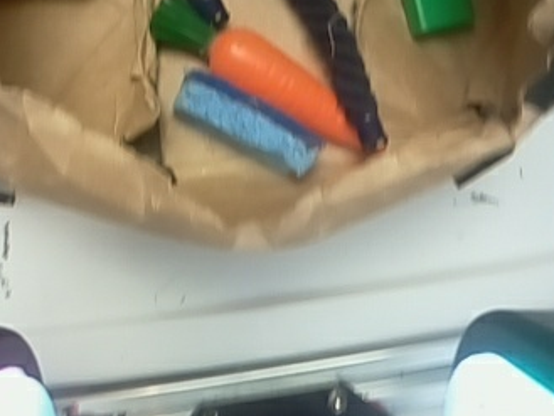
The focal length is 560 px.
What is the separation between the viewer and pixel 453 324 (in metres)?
0.286

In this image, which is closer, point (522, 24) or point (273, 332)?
point (522, 24)

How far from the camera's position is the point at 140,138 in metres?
0.264

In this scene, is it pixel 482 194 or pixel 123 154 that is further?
pixel 482 194

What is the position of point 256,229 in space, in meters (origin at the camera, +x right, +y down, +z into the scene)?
(-0.005, 0.006, 0.148)

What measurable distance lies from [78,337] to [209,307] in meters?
0.067

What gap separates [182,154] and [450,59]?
5.61 inches

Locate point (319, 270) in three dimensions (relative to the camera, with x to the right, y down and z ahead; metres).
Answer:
(0.021, 0.031, 0.280)

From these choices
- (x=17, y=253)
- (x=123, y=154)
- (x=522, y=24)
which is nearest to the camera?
(x=123, y=154)

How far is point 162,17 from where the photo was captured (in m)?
0.249

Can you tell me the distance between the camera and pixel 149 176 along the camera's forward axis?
0.491ft

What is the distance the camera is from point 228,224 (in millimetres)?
148

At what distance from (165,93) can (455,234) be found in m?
0.161

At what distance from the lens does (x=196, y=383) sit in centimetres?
27.6

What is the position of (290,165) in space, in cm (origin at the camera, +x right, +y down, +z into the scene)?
(0.6, -1.9, 25.4)

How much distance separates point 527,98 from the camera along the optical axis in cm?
15.6

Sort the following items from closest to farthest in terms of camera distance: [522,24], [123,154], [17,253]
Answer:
[123,154] < [522,24] < [17,253]

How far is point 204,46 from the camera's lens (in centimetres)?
25.7

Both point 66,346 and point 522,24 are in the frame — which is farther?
point 66,346

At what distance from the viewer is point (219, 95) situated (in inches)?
9.82

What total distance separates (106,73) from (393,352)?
0.198 m

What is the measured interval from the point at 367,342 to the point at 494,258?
76 millimetres

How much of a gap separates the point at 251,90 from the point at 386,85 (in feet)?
0.230
